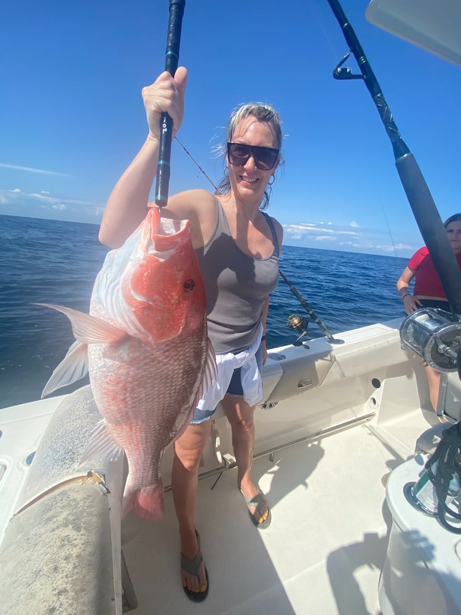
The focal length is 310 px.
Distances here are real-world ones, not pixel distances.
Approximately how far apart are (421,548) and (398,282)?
3172 millimetres

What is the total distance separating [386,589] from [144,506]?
1.39 metres

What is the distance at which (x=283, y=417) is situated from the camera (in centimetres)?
301

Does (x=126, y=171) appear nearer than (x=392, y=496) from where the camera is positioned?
Yes

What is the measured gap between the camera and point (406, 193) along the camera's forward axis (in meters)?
2.24

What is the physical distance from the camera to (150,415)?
1.23 metres

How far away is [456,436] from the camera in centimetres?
151

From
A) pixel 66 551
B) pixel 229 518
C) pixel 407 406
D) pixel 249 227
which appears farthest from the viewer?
pixel 407 406

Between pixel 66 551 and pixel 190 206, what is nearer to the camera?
pixel 66 551

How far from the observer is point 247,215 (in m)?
1.73

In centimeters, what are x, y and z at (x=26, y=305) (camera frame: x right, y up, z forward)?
(-551, 4, 848)

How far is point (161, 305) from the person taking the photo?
1.16m

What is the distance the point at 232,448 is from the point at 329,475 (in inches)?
36.2

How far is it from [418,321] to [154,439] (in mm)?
1783

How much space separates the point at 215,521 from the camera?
239 cm

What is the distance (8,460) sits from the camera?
72.5 inches

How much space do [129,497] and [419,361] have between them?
327 centimetres

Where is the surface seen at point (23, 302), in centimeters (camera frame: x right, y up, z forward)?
(-567, 13, 859)

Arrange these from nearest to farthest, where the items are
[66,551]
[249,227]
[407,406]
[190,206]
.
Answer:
[66,551] < [190,206] < [249,227] < [407,406]

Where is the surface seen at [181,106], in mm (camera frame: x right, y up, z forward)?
(-180, 740, 1155)

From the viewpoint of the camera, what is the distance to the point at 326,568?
2102mm

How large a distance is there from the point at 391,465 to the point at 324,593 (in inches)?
55.8

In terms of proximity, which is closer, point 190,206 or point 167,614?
point 190,206
